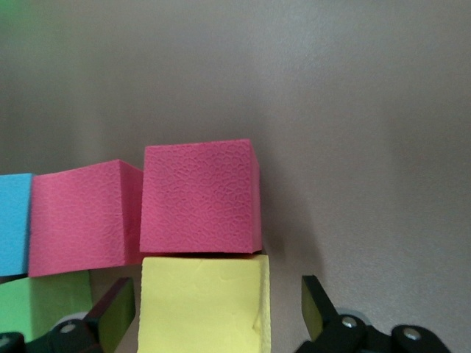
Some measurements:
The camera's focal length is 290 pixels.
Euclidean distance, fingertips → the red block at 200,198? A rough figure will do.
5 centimeters
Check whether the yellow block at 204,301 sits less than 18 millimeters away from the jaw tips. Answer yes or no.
No
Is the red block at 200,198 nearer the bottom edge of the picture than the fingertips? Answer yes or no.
No
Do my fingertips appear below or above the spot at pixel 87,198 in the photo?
Below
